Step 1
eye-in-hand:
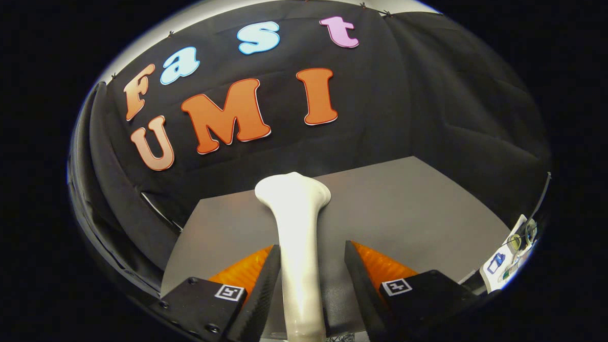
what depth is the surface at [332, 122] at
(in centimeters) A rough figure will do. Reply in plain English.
Depth: 81 cm.

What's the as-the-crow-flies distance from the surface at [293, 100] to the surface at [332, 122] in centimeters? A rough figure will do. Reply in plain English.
My estimate is 24 cm.

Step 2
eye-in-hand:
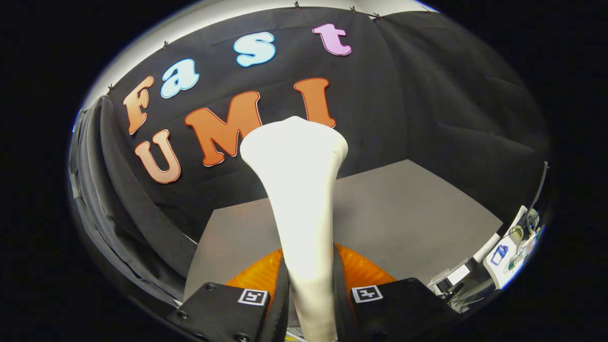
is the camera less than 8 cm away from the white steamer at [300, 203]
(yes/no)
no

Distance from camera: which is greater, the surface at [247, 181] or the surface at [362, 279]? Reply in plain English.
Farther: the surface at [247, 181]

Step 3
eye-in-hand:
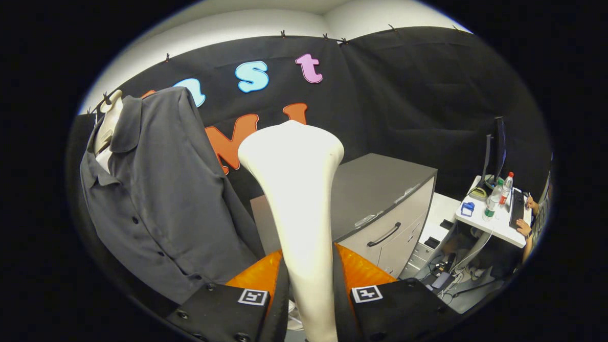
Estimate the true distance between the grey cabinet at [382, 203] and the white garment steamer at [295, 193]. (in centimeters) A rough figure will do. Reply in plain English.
Around 32 cm.

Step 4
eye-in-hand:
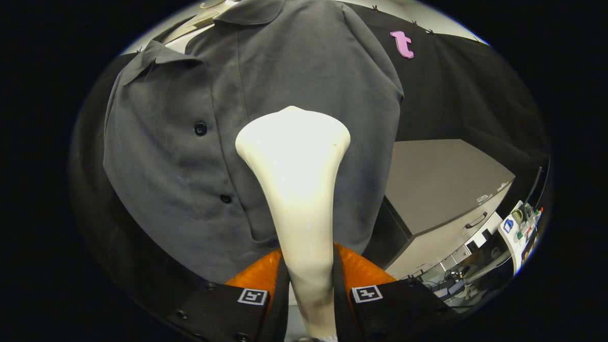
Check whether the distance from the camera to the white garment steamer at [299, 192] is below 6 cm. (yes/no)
no

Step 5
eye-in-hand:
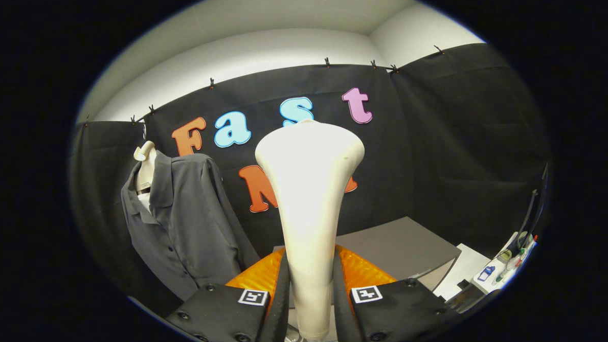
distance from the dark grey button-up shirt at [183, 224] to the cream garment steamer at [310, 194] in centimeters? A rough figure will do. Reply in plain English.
My estimate is 39 cm.

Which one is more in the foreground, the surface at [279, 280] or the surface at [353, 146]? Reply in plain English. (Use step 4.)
The closer one is the surface at [279, 280].

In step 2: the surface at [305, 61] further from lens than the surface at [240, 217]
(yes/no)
yes

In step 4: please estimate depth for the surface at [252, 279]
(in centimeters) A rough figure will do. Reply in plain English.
Somewhere near 8 cm.

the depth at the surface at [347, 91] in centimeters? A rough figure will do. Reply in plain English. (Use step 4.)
That's 17 cm.

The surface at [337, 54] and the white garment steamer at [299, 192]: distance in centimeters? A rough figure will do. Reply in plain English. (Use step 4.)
roughly 19 cm

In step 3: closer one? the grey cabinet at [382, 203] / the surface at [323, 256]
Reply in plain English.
Should be the surface at [323, 256].

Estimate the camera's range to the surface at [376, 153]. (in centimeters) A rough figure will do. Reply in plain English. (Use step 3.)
I'd estimate 133 cm.

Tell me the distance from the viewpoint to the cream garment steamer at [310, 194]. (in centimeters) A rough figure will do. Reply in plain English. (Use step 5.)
Somewhere near 11 cm.

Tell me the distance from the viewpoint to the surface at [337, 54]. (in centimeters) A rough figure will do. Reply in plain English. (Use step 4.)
It's about 15 cm away.

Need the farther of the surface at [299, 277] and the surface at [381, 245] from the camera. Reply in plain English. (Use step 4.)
the surface at [381, 245]

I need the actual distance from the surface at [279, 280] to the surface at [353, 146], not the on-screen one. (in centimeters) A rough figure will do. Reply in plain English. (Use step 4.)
The distance is about 18 cm.

